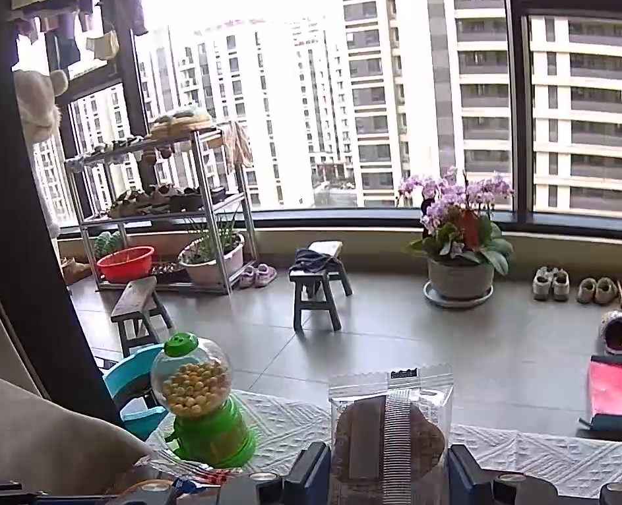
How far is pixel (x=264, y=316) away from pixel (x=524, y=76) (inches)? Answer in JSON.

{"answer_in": 57.5}

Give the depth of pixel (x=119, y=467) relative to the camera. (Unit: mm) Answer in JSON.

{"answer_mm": 460}

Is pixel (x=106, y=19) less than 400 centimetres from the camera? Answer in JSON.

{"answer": true}

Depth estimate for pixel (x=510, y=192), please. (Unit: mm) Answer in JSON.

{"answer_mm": 1829}

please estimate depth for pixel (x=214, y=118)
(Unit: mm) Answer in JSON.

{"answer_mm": 2484}

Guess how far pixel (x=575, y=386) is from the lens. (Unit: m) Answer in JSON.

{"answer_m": 1.288}

